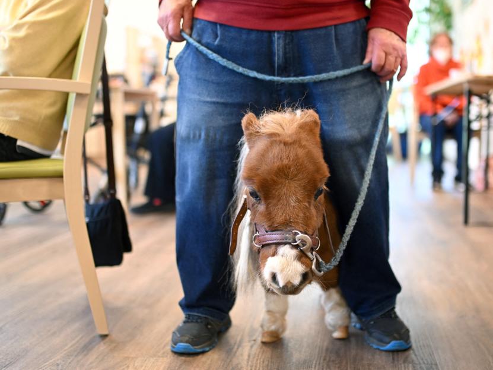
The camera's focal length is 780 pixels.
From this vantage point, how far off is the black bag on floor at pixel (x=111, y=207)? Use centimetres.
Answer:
Roughly 244.4 cm.
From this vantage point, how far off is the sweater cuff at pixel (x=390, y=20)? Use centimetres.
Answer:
Roughly 213.1 cm.
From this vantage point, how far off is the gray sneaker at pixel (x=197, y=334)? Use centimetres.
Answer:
Roughly 220.1 cm.
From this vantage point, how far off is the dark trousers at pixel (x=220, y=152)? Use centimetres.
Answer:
Roughly 214.6 cm.
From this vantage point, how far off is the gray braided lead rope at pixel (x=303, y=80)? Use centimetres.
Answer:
Roughly 209.1 cm.
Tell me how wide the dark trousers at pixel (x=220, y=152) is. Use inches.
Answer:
Roughly 22.7 in.
